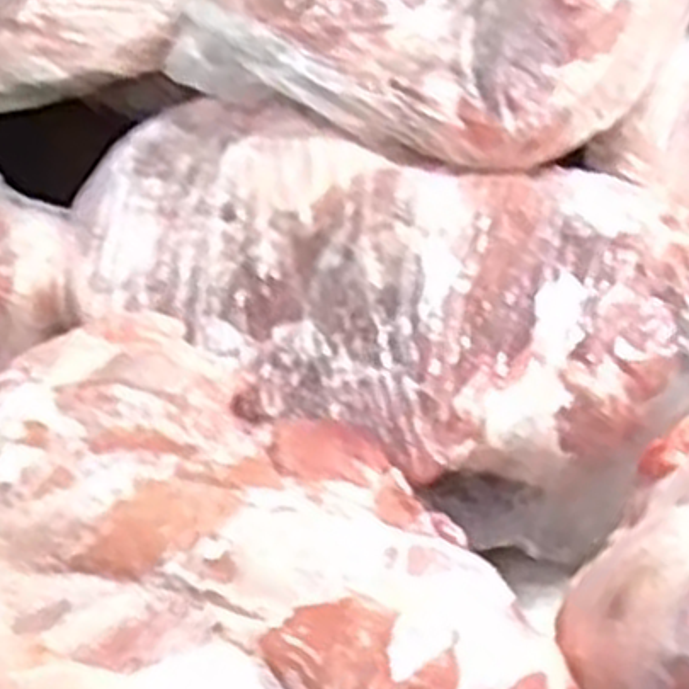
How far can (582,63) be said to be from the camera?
28.25 inches

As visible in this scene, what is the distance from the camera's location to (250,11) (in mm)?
731

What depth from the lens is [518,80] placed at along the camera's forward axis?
70.6 centimetres

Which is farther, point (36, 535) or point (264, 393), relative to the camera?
point (264, 393)

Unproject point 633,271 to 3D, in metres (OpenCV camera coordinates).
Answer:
(0.145, -0.037, 0.640)

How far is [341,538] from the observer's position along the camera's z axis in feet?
1.812

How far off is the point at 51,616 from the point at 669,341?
1.035 ft

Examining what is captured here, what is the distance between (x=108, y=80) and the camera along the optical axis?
80.4 centimetres

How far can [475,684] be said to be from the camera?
50.4cm

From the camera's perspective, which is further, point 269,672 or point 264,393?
point 264,393

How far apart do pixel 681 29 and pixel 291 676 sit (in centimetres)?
48.8

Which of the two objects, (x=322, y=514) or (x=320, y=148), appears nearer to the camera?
(x=322, y=514)

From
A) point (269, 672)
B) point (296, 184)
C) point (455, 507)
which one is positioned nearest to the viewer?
point (269, 672)

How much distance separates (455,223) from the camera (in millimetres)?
668

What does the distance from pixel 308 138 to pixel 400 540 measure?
0.885ft

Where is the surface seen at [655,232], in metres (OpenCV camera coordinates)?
(0.161, -0.058, 0.661)

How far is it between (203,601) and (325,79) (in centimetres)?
30.9

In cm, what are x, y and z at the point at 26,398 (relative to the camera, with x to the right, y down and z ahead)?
(-15.0, 2.6, 62.1)

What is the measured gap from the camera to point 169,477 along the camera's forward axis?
57.8cm

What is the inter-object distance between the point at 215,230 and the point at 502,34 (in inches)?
7.55

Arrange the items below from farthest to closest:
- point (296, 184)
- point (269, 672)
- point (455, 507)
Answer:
point (296, 184) → point (455, 507) → point (269, 672)

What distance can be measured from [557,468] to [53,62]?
387 mm

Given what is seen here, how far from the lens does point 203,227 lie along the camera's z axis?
2.375 feet
